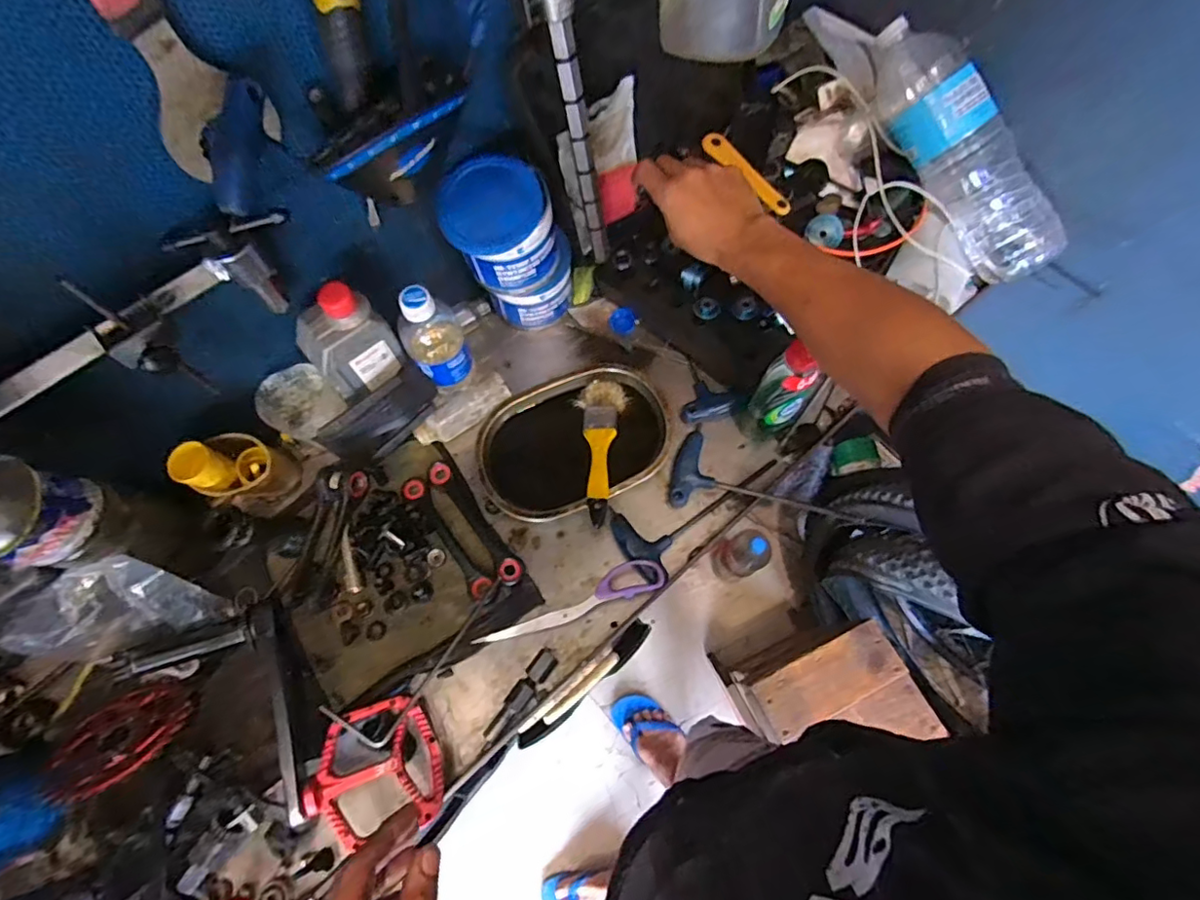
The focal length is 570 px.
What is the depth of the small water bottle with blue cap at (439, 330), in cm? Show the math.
Opposite edges: (402, 289), (461, 384)
Actual size across the view ≈ 11.8 cm
Size in the image = √((461 - 402)² + (384 - 289)²) = 112 px
Depth = focal length · actual size / size in the image = 570 · 11.8 / 112 = 60.1 cm
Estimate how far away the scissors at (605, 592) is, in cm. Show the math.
Opposite edges: (472, 641), (665, 570)
Actual size across the view ≈ 21.2 cm
Size in the image = √((665 - 472)² + (641 - 570)²) = 206 px
Depth = focal length · actual size / size in the image = 570 · 21.2 / 206 = 58.7 cm
